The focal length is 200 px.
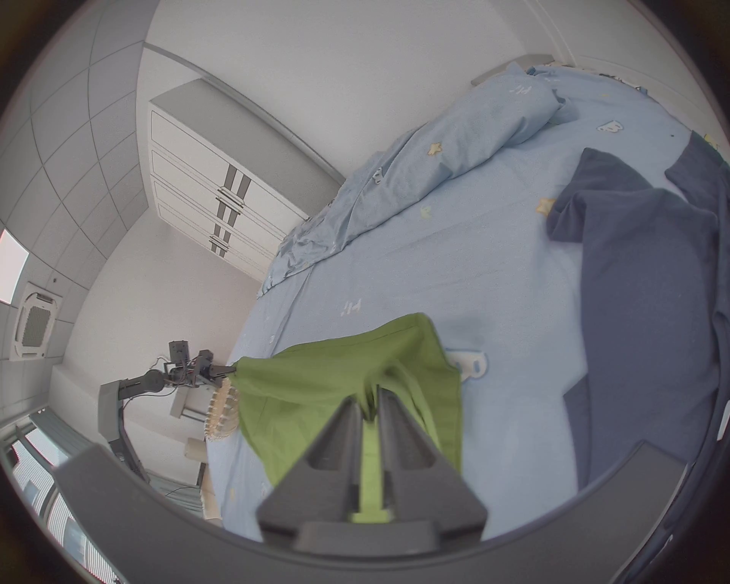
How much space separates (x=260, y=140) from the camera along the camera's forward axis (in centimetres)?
107.9

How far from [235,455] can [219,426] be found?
0.098m

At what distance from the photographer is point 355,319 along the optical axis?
1.103 ft

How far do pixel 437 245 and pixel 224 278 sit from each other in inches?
108.65

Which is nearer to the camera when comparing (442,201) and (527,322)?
(527,322)

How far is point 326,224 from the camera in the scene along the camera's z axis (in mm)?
612

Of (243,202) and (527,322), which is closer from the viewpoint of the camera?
(527,322)

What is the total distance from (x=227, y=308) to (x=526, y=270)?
2.951 metres

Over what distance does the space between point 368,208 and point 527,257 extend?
387 mm

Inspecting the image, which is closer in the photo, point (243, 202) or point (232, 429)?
point (232, 429)

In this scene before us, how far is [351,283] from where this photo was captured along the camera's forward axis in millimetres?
412

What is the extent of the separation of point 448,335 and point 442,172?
31.7 centimetres

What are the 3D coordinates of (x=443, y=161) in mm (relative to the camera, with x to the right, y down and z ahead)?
(152, -252, 322)

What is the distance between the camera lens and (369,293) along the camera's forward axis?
1.128 feet

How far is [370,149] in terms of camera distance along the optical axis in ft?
4.017

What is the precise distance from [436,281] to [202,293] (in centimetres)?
290.2

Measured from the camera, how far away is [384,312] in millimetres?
290

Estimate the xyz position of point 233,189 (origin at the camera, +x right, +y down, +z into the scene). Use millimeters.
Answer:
(-933, -736, 1150)

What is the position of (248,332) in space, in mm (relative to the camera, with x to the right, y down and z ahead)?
(-656, 220, 1005)

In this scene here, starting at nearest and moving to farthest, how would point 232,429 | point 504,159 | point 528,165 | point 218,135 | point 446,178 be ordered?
point 528,165, point 504,159, point 446,178, point 232,429, point 218,135

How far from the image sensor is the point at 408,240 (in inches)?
13.45

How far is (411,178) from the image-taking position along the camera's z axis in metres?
0.381

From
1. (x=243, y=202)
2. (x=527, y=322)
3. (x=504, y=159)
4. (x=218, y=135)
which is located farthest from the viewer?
(x=243, y=202)
